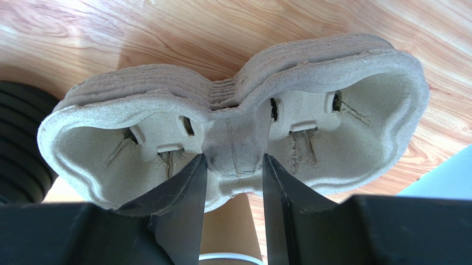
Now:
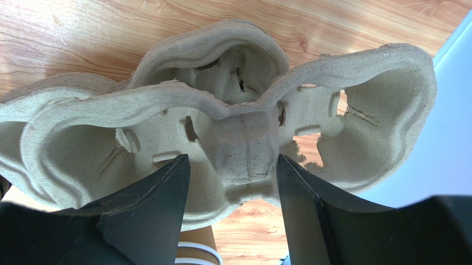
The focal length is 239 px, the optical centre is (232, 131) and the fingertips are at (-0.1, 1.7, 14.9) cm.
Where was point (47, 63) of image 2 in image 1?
[125, 43]
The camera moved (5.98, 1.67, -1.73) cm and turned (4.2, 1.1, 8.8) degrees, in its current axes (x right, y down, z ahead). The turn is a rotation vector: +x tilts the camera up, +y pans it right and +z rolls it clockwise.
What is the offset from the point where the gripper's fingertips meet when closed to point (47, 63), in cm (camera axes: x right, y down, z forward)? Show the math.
Match in image 1: (125, 43)
Lens distortion: small
Without the rotation = (125, 43) rotated by (-4.2, -1.1, -8.8) degrees = (111, 79)
Disparity in x = 111 - 47 = 64 px
Pixels from centre = 111 - 232 = -121 px
Depth = (focal length * move right - pixels from centre * move ahead) / disparity = (239 * 5.98 - (-121) * (-1.73)) / 64 = (1429.22 - 209.33) / 64 = 1219.89 / 64 = 19.1 cm
Right of the camera ~ -15.0 cm
Down from the camera ~ -5.5 cm
Offset = (right, down, depth) - fingertips = (-15.0, -5.5, 19.1) - (-0.1, 1.7, 14.9) = (-14.9, -7.2, 4.2) cm
Is that point where the fingertips would close? no
